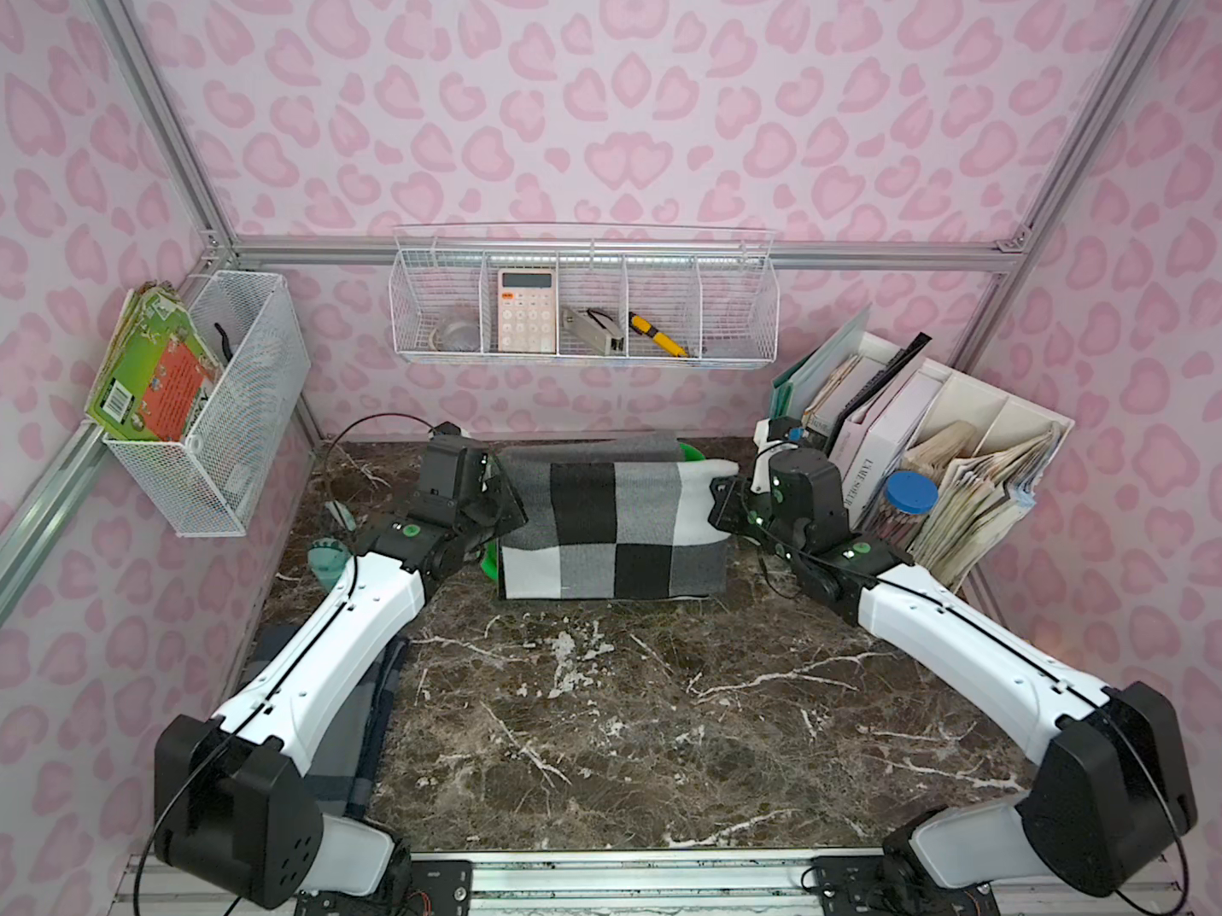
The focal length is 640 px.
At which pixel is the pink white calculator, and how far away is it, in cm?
(519, 329), 97.0 cm
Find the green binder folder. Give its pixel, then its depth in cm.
(800, 382), 86.0 cm
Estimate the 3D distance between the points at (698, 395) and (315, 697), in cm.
91.2
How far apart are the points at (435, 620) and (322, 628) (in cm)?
50.9
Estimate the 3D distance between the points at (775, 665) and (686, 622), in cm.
14.3
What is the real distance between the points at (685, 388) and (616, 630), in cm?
48.3
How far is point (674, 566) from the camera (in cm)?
87.1
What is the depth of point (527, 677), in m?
0.928
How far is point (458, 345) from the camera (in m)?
0.989
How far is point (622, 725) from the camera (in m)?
0.880
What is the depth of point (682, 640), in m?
0.961
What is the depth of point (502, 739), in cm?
87.1
